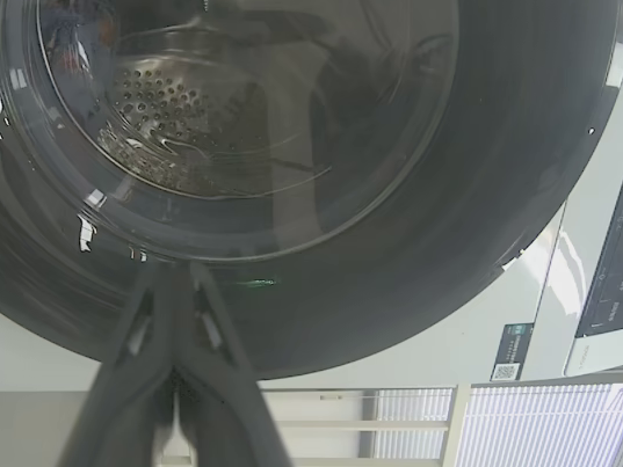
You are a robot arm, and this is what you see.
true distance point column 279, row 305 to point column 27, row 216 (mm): 193
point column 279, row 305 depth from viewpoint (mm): 426
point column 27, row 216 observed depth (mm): 369
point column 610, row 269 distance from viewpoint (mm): 477
